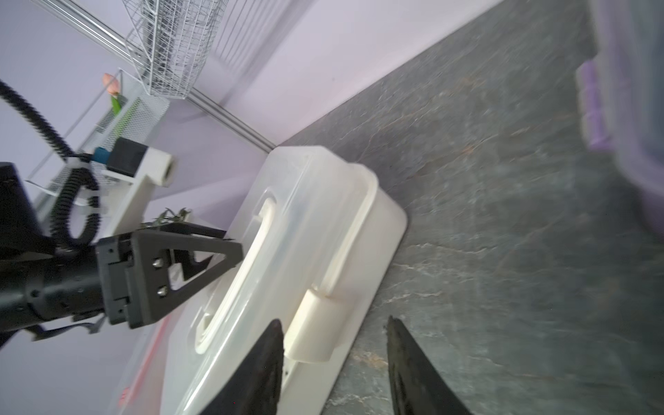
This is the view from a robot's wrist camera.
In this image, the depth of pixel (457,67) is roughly 11 in.
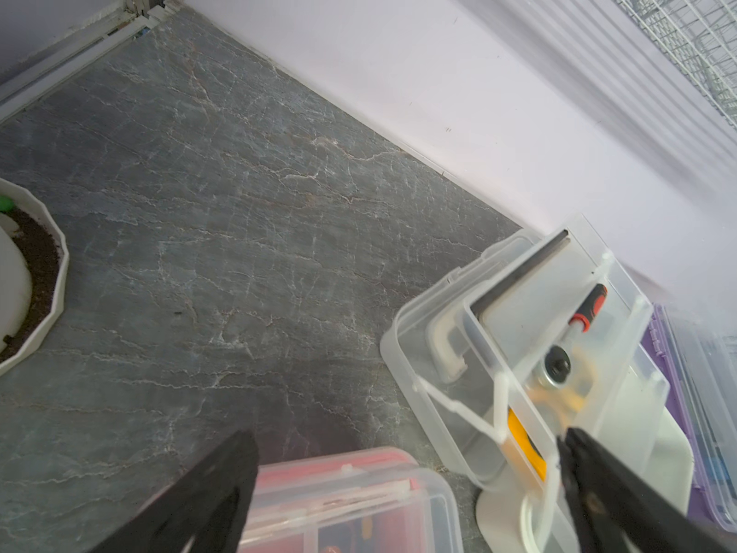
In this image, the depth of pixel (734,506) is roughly 12 in.
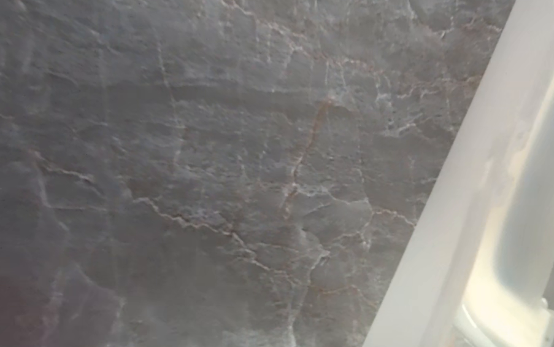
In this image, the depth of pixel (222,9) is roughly 6 in.
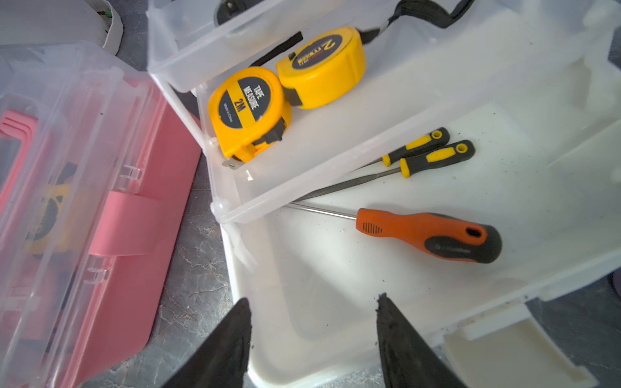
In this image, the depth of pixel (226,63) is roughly 6 in.
